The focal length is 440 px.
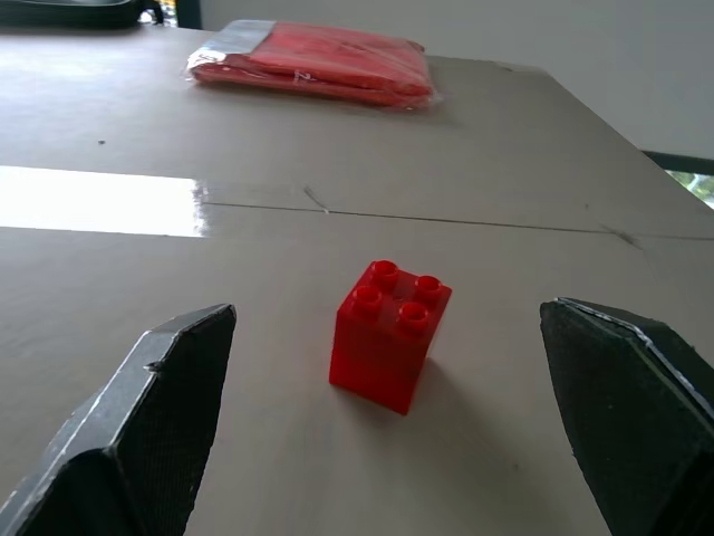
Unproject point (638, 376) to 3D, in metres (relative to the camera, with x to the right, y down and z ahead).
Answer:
(0.045, 0.017, 0.067)

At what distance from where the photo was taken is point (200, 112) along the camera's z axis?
362mm

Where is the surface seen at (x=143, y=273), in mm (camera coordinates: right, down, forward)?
(-91, 2, 195)

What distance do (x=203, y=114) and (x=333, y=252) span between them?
0.692ft

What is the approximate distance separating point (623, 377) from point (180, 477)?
0.239ft

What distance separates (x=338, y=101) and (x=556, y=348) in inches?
14.77

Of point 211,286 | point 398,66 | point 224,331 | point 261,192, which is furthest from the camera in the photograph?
point 398,66

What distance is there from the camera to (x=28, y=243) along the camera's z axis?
20.1 centimetres

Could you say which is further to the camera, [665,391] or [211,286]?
[211,286]

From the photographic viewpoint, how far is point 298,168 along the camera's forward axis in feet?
0.969

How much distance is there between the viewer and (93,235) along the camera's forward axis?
0.696 ft

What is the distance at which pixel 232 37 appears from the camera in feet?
1.389

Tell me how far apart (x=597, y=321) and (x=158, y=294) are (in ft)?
0.544

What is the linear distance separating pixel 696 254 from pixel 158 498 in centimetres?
31.8

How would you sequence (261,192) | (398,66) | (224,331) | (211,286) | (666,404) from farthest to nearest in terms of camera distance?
(398,66)
(261,192)
(211,286)
(224,331)
(666,404)

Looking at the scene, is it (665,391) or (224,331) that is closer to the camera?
(665,391)

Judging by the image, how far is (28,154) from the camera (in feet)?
0.885

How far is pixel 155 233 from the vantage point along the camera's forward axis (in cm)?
21.8

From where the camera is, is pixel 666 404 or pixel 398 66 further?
pixel 398 66

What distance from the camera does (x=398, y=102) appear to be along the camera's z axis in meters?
0.407

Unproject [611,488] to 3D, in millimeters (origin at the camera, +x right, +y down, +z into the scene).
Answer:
(43, 36, 72)

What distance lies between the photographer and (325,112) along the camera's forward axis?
0.398m

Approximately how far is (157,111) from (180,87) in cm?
6.1
